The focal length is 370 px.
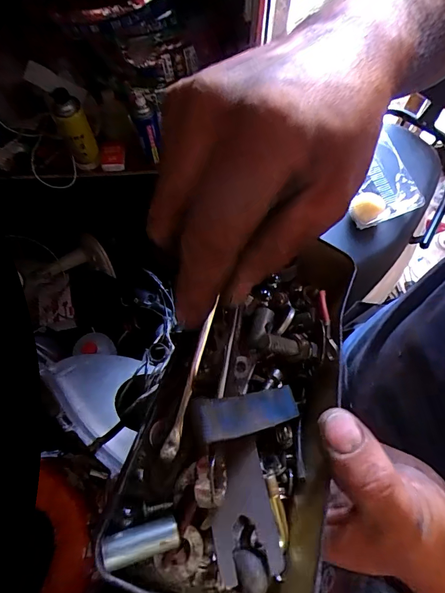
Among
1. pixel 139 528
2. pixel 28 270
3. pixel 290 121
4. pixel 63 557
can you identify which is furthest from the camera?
pixel 28 270

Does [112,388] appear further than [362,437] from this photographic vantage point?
Yes

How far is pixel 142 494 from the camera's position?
159 mm

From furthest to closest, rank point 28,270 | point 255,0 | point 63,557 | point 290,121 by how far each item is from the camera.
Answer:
point 28,270
point 63,557
point 255,0
point 290,121

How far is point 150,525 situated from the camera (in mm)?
146

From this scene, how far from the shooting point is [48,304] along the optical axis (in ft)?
4.458

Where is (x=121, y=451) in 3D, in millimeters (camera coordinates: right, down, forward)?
(-123, 189, 453)

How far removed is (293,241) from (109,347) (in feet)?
3.900

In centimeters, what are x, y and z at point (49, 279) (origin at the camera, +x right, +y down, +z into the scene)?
(-61.3, -6.0, 131.9)

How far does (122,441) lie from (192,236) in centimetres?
39.8

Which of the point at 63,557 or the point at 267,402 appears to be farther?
the point at 63,557

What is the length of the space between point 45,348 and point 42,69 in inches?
32.12

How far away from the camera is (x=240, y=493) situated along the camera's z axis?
0.163 metres

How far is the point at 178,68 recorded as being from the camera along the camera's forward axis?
2.702ft

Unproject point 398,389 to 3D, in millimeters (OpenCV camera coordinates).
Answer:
(153, 81, 322)

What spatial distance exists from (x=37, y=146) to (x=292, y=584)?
1.056 metres

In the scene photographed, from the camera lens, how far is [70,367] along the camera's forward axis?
1.723ft

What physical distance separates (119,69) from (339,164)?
0.866m

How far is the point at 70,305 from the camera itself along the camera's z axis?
134.7 cm

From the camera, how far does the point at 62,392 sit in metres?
0.489

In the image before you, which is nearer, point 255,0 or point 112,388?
point 112,388

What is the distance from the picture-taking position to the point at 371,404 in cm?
35.5

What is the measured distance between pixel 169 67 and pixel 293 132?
0.847 m
